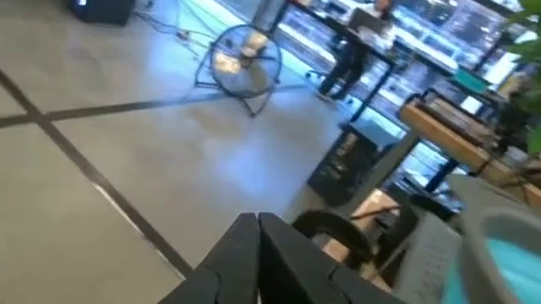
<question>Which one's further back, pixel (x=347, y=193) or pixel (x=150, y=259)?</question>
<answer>pixel (x=347, y=193)</answer>
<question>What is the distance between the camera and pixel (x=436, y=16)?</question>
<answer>3.77m</answer>
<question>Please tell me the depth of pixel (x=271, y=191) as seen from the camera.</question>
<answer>2.31m</answer>
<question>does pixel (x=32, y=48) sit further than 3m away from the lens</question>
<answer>no</answer>
